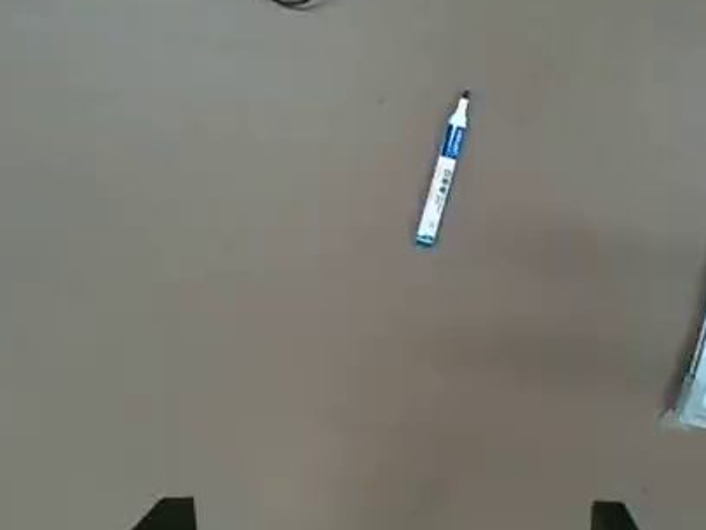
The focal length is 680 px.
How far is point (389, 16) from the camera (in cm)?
56.2
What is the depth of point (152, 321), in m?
0.611
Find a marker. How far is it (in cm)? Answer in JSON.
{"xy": [441, 175], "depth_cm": 58.1}
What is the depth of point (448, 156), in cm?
57.9
